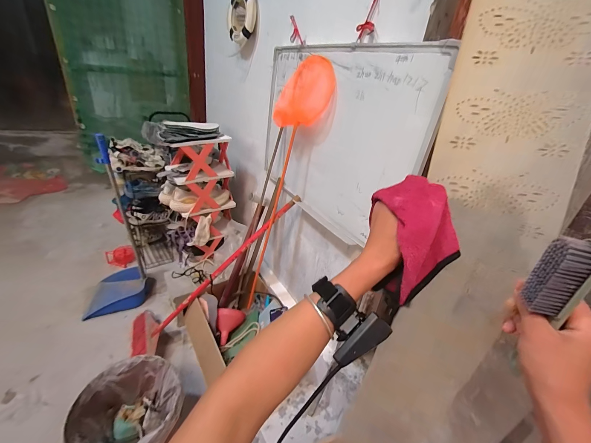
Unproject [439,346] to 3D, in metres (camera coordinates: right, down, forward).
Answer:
(0.418, 0.364, 0.752)

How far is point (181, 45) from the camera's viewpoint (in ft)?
7.258

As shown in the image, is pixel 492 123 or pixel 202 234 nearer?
pixel 492 123

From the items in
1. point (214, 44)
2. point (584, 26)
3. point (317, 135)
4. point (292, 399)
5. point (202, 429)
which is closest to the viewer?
point (202, 429)

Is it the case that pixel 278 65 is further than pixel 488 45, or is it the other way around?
pixel 278 65

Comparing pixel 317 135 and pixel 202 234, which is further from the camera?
pixel 202 234

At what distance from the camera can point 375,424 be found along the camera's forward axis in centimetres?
74.9

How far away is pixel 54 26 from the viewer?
162.6 centimetres

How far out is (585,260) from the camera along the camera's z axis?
0.225m

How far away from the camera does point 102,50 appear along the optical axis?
1.873 m

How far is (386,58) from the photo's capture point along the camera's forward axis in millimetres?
586

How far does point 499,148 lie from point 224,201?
1115 millimetres

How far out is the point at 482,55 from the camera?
290 mm

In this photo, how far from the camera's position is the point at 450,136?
312mm

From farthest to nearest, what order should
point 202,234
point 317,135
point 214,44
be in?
point 214,44, point 202,234, point 317,135

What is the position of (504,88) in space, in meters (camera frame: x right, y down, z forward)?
(0.233, -0.149, 0.290)

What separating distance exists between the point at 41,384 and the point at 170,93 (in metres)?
2.212

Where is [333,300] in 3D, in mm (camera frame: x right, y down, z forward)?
(43, 89, 289)

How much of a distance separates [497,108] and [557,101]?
5.3 centimetres

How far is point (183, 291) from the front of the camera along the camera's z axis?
45.78 inches

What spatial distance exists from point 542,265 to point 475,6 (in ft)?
0.940

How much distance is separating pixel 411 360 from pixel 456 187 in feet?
2.209

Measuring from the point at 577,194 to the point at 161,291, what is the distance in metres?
1.582
